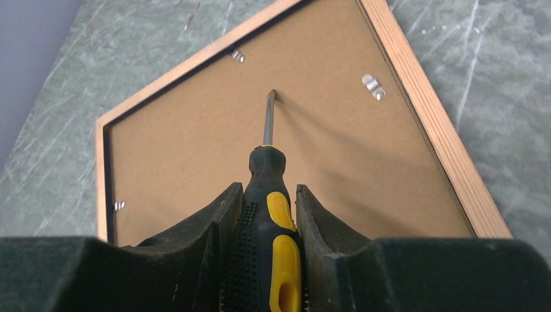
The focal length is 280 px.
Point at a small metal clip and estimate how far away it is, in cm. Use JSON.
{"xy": [370, 81], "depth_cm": 21.5}
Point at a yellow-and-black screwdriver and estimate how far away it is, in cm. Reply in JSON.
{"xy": [262, 287], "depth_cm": 9.3}
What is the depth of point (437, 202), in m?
0.18
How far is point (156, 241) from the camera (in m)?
0.07
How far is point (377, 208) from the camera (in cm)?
19.5
